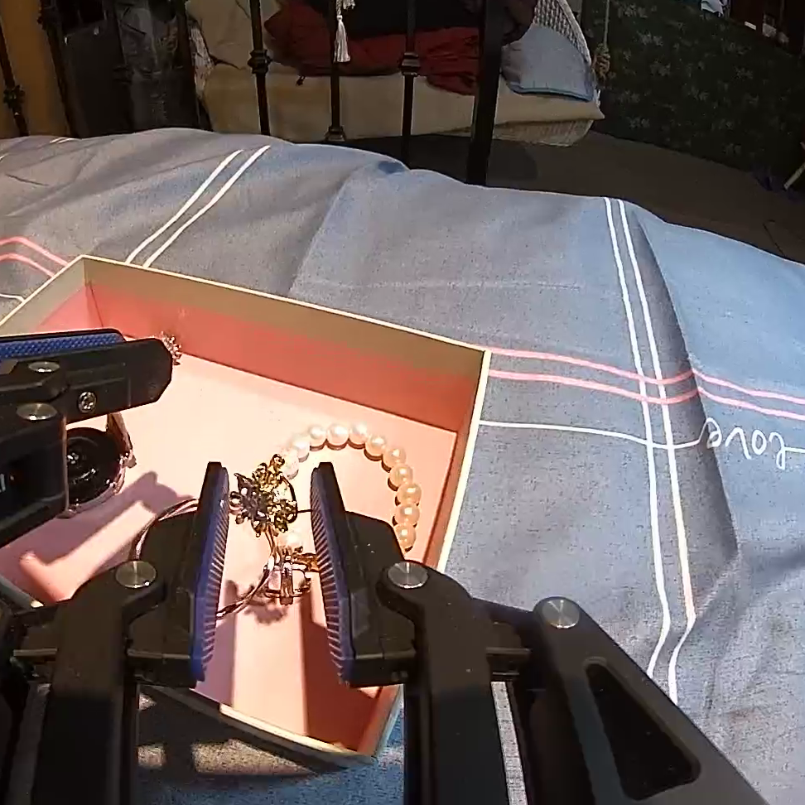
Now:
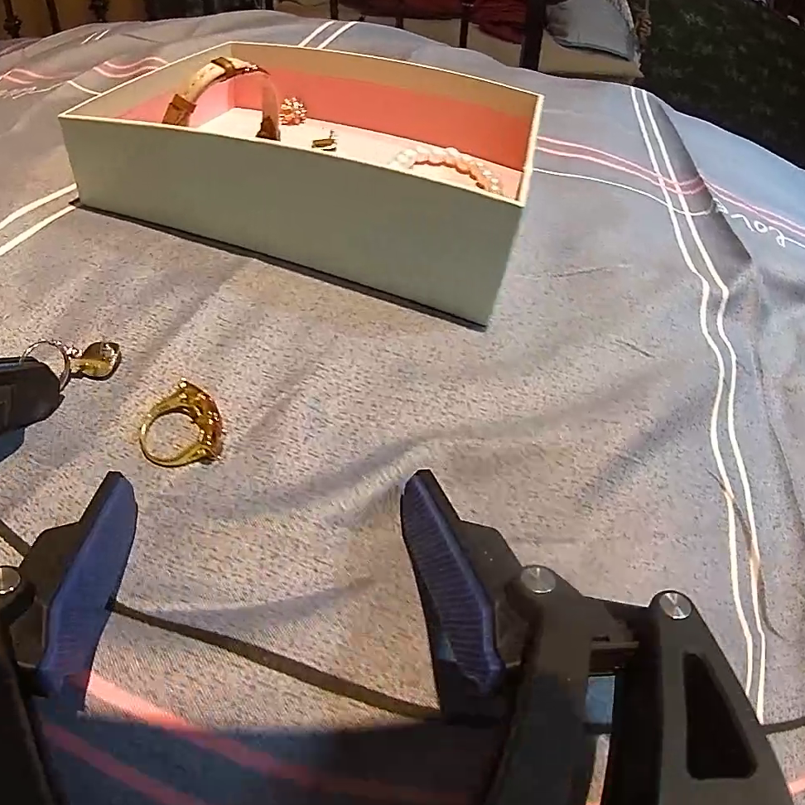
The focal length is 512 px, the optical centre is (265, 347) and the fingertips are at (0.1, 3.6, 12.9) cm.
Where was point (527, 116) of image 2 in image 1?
[472, 374]
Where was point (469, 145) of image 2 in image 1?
[394, 402]
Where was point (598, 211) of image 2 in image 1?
[553, 509]
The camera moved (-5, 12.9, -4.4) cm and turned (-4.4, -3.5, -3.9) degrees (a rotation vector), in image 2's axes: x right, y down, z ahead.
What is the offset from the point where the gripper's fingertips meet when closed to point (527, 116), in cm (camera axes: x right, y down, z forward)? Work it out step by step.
In image 1: (472, 374)
Lens distortion: too large to triangulate
Depth ≈ 23.1 cm
Right of the camera ≈ 14.3 cm
Down from the camera ≈ -12.6 cm
From the fingertips = (right, down, depth) − fingertips = (14.3, -12.6, 23.1) − (0.1, 3.6, 12.9) = (14.2, -16.2, 10.2) cm
Would closing now pinch that exact spot? no
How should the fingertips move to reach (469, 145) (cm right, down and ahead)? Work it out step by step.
In image 1: (394, 402)
Lens distortion: too large to triangulate
Depth ≈ 26.1 cm
Right of the camera ≈ 11.7 cm
Down from the camera ≈ -11.6 cm
From the fingertips = (right, down, depth) − fingertips = (11.7, -11.6, 26.1) − (0.1, 3.6, 12.9) = (11.6, -15.2, 13.2) cm
Would closing now pinch that exact spot? no
